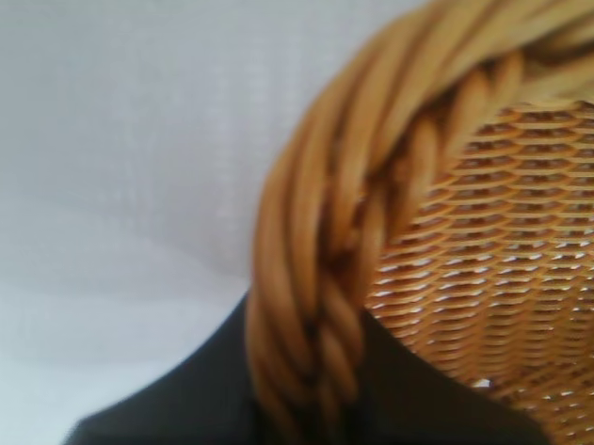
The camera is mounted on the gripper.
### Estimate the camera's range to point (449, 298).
16.6 cm

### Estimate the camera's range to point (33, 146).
17.3 cm

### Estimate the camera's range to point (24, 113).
16.8 cm

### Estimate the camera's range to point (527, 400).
18.6 cm

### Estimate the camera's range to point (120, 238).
19.4 cm

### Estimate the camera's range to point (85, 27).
16.2 cm

